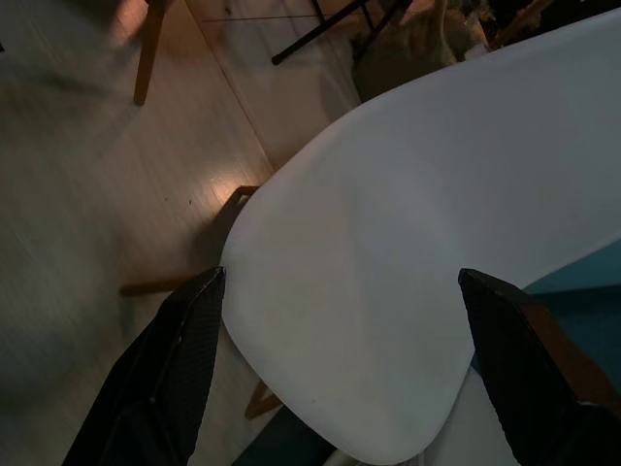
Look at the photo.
Please report how much more distance separates the camera from the spot at (x=54, y=74) than from the spot at (x=327, y=280). I need it in meters.

0.284

State how much farther from the camera the spot at (x=79, y=135) is than the spot at (x=303, y=384). I need it in meters.

0.332

How much further from the lens than the spot at (x=301, y=378) is the spot at (x=44, y=316)? I need it in meters.

0.230

Could you estimate how far the spot at (x=97, y=222) is from the camera? I need it in meters.

0.766

What distance separates the spot at (x=54, y=74) from the spot at (x=97, y=222)? I need it in meters.

0.314

The spot at (x=303, y=384) is how far from the spot at (x=327, y=280)? I need it in meters.

0.129

